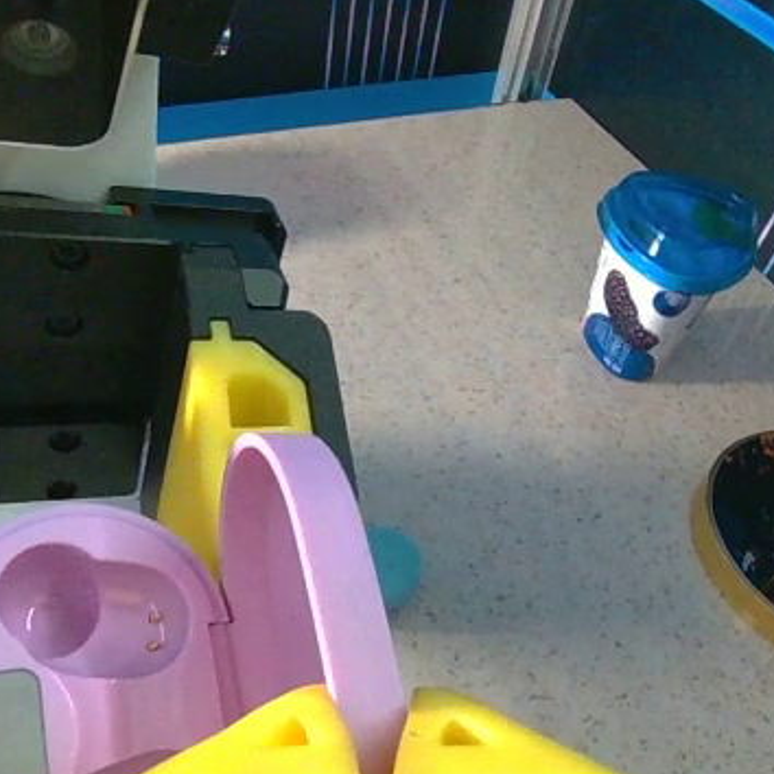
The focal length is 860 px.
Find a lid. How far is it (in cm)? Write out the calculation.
Location: (681, 228)
Opposite edges: (597, 214), (755, 249)
Apparent size = sqrt((755 - 597)**2 + (249 - 214)**2) = 162 px
Real size ~ 9.5 cm
Depth = focal length * real size / apparent size = 860 * 9.5 / 162 = 50.4 cm
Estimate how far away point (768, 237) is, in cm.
66.4
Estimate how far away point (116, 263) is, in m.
0.15
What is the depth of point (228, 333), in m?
0.15
